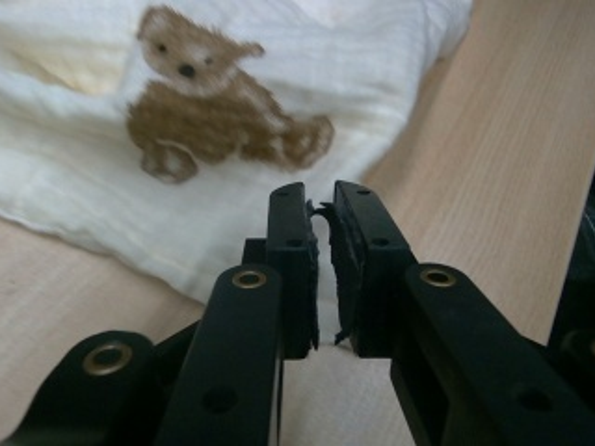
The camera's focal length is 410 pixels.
sensor-to-point at 538,242 distance: 15.7 centimeters
range to the point at 0,183: 12.4 centimeters
greater camera distance (the point at 452,277, the point at 344,114): The point at 344,114
the point at 15,288 camera distance: 11.3 centimeters
the point at 255,131 camera range: 13.2 centimeters
distance from camera to the point at 36,123: 12.8 centimeters
the point at 344,114 to the point at 0,183 dist: 11.0 centimeters
